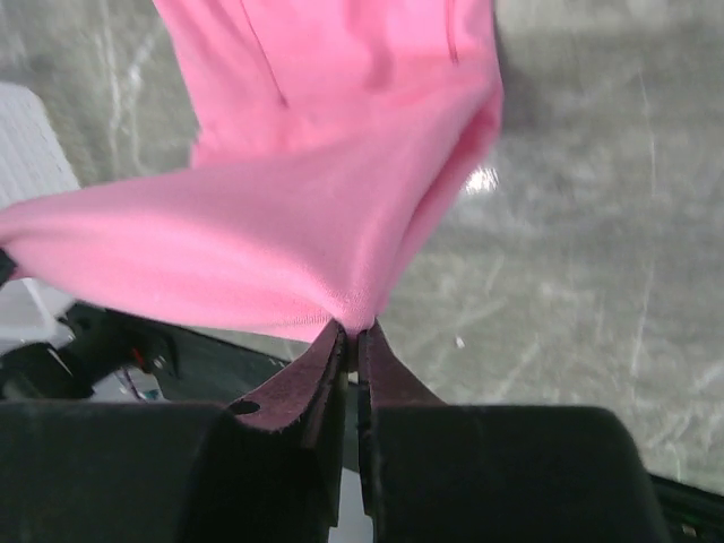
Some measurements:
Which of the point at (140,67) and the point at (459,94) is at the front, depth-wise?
point at (459,94)
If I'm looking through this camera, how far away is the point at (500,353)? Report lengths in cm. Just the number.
32.5
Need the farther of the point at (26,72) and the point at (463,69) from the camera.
point at (26,72)
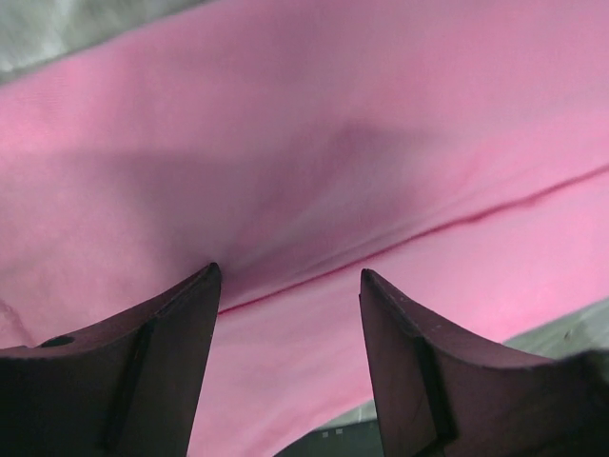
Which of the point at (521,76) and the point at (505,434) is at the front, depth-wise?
point at (505,434)
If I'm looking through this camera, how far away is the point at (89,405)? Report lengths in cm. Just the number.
6.2
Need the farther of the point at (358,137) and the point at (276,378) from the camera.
point at (276,378)
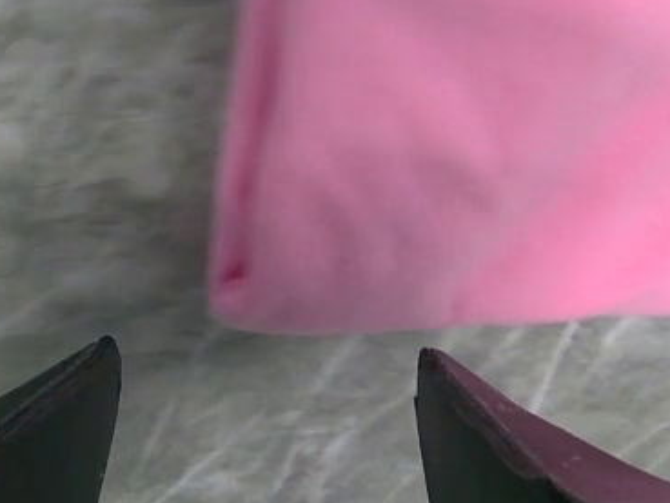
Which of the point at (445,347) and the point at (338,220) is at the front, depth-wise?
point at (338,220)
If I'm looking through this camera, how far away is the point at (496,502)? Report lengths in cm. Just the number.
9.2
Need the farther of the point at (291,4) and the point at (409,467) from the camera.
point at (409,467)
